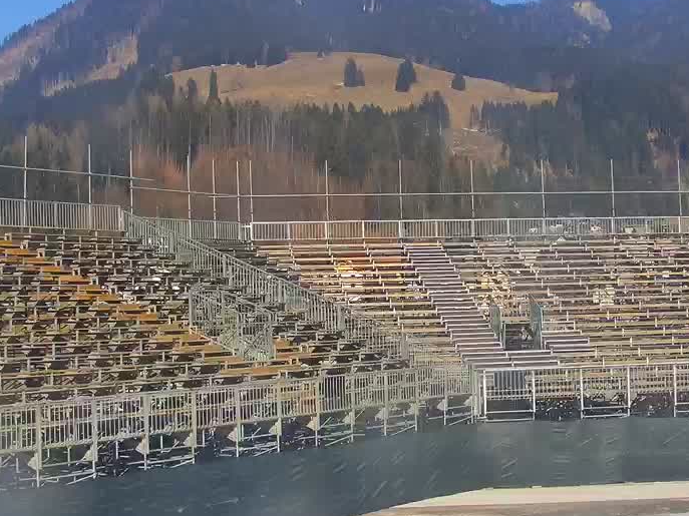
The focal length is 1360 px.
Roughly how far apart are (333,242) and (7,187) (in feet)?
73.1

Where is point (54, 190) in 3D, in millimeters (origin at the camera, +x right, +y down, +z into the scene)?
(-11394, -2650, 54484)

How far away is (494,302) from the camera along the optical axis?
3860 centimetres

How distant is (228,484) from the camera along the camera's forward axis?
22642 millimetres

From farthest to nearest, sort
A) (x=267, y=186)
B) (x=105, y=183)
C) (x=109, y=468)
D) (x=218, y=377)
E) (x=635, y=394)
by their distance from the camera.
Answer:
(x=267, y=186)
(x=105, y=183)
(x=635, y=394)
(x=218, y=377)
(x=109, y=468)

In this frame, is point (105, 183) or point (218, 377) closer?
point (218, 377)

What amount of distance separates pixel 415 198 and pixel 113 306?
157 feet

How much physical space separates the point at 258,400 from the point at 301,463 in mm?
1365

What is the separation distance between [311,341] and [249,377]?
187 inches

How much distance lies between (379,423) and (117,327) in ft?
19.4

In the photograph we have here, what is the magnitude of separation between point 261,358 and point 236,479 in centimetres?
681

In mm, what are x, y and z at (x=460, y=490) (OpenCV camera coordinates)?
(2430, 4862, 28407)

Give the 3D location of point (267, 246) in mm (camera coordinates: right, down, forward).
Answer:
(-2287, -328, 40720)

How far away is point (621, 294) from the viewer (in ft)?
128

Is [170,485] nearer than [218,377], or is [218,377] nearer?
[170,485]

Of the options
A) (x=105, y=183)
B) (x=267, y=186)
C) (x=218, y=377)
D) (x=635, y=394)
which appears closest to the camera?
(x=218, y=377)

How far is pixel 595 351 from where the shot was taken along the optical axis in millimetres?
35490

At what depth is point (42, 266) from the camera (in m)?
30.8

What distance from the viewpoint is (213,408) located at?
23831 millimetres

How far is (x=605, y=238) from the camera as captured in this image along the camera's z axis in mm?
43063

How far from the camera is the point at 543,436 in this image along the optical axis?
29395 millimetres

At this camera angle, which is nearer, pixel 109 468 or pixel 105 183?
pixel 109 468

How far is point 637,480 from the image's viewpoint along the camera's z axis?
29.7 m
